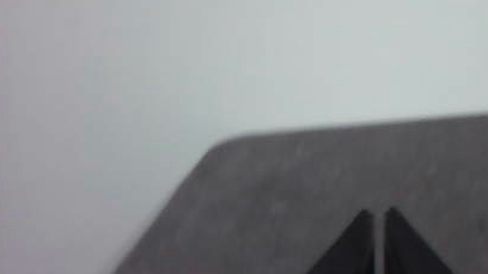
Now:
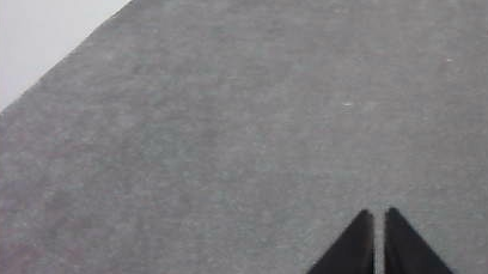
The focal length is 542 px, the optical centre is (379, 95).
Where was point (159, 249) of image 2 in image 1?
out of view
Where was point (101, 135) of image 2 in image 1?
out of view
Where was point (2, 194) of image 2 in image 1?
out of view
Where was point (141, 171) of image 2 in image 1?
out of view
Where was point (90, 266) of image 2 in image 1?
out of view
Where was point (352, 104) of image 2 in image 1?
out of view
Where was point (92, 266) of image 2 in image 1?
out of view
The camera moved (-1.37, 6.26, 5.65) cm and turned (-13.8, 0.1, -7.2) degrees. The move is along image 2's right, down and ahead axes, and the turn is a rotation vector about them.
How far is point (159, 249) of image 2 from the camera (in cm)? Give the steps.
Match in image 1: out of view, so can't triangulate
Depth ≈ 26.3 cm
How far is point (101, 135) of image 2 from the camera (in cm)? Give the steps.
Match in image 1: out of view, so can't triangulate
Depth ≈ 33.9 cm
